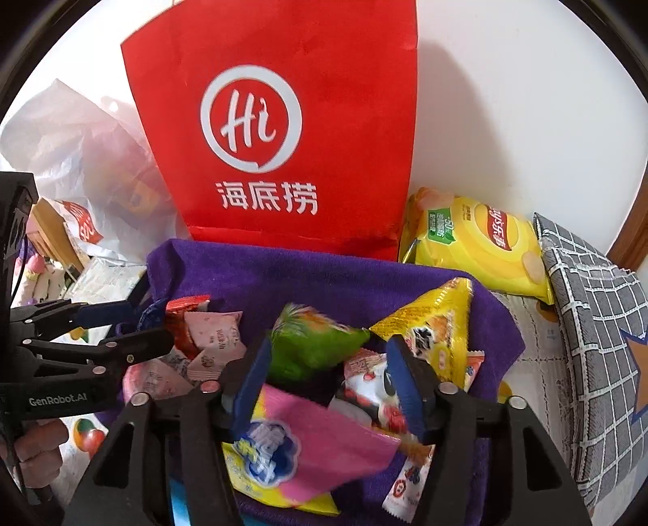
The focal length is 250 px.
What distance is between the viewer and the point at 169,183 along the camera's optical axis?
7.81 inches

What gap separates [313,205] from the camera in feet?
0.61

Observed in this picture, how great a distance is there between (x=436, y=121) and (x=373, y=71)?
0.16m

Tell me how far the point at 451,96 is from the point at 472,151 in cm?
7.1

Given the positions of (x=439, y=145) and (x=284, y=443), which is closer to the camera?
(x=284, y=443)

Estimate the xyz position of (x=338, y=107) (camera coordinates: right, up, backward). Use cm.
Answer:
(0.6, 10.0, -12.4)

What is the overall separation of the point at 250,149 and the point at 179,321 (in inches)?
6.08

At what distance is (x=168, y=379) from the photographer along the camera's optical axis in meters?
0.14

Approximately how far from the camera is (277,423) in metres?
0.10

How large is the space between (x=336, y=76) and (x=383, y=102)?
31mm

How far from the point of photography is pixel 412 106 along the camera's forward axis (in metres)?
0.11

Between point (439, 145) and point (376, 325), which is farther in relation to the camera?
point (439, 145)

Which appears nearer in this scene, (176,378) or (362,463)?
(362,463)

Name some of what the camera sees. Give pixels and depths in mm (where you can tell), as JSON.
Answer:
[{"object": "yellow chips bag", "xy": [478, 242], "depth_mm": 208}, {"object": "yellow triangular packet", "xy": [438, 323], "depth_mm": 139}, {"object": "yellow-and-pink bag", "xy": [324, 441], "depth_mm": 95}, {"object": "grey checked cloth", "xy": [599, 323]}, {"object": "blurred green packet", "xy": [312, 347], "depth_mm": 150}]

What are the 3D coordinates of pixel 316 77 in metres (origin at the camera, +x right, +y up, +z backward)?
(-0.007, 0.115, -0.111)

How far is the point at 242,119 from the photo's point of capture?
0.14 m

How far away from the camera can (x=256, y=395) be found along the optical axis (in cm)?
8.7

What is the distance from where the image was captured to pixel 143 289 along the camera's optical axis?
0.22m
